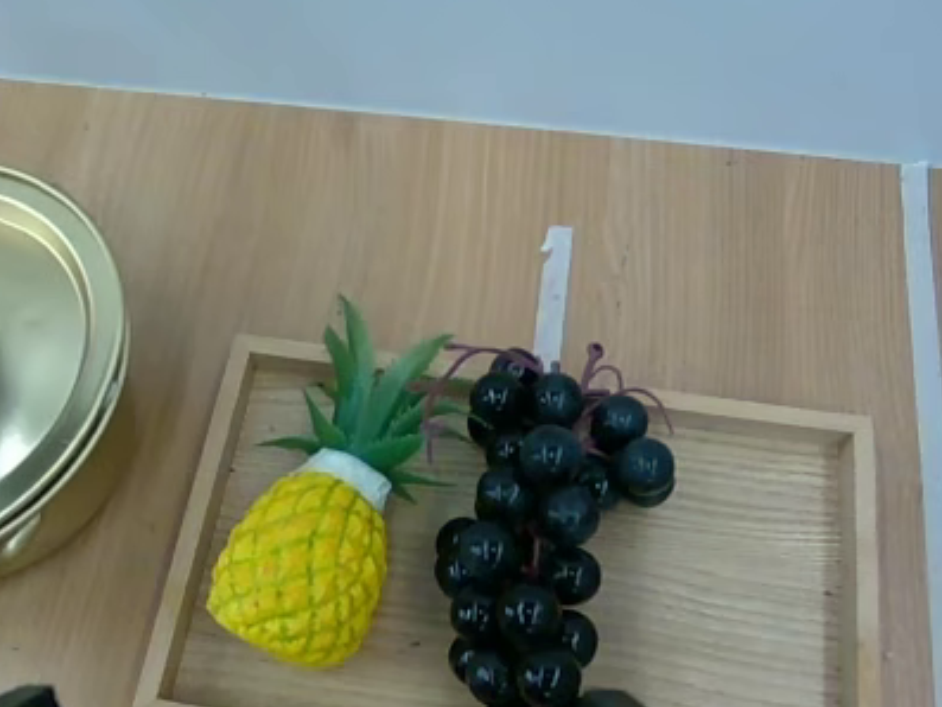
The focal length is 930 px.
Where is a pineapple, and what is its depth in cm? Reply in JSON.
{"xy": [302, 568], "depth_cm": 30.1}
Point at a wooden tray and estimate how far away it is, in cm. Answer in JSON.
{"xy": [734, 613], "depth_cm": 34.9}
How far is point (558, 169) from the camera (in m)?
0.442
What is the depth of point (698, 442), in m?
0.376
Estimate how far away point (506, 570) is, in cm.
30.9
